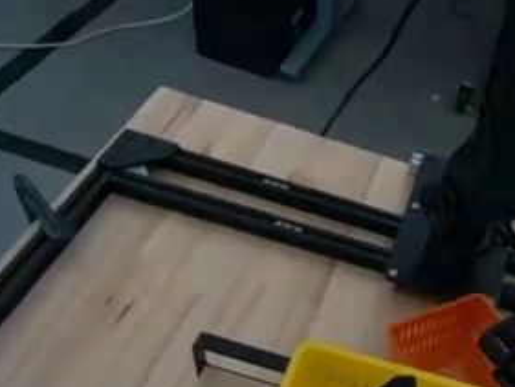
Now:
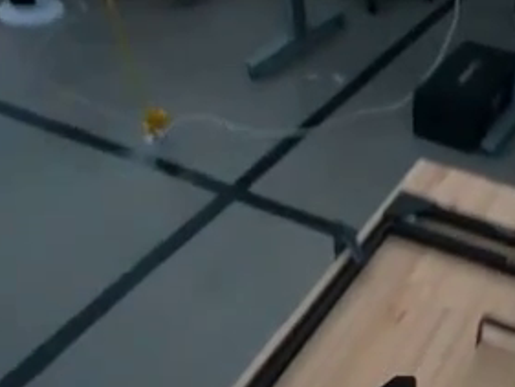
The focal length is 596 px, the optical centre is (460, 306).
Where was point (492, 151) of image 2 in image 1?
[294, 76]
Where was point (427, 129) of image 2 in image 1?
[213, 47]
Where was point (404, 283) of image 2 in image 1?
[131, 262]
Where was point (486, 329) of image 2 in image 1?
[208, 353]
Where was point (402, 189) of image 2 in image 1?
[128, 131]
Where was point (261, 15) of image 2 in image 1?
out of view
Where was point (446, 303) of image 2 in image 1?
[191, 289]
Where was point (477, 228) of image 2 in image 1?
[237, 181]
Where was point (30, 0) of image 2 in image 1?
out of view
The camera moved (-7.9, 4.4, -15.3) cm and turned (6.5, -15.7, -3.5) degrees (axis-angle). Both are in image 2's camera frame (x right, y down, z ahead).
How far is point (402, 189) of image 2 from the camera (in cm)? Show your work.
Match in image 1: (128, 131)
Lens distortion: small
With the camera's turn undone = (128, 131) rotated by (-6.5, 15.7, 3.5) degrees = (331, 203)
Disparity in x = 331 - 402 = -71 px
Pixels from centre = 331 - 460 = -129 px
Depth = (focal length * move right - pixels from centre * move ahead) / disparity = (596 * (-7.9) - (-129) * (-15.3)) / (-71) = (-4708.4 - 1973.7) / (-71) = -6682.1 / (-71) = 94.1 cm
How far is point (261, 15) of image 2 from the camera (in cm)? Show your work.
Match in image 1: out of view, so can't triangulate
Depth by eye: about 322.7 cm
